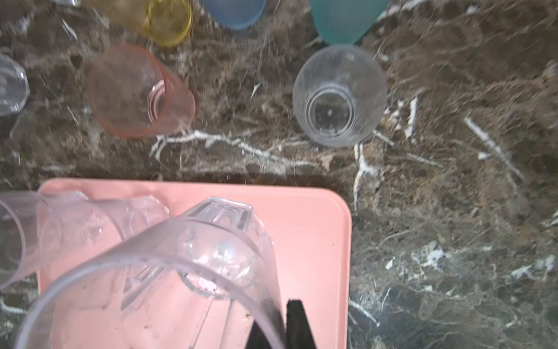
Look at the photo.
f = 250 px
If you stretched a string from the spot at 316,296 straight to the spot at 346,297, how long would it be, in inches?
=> Approx. 1.4 inches.
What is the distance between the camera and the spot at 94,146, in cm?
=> Approx. 30.5 centimeters.
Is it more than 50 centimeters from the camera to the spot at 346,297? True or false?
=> False.
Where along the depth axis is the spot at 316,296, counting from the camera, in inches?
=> Approx. 11.2 inches.
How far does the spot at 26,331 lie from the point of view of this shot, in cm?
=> Approx. 7.5 centimeters.
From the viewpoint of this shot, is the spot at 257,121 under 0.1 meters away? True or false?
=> False.
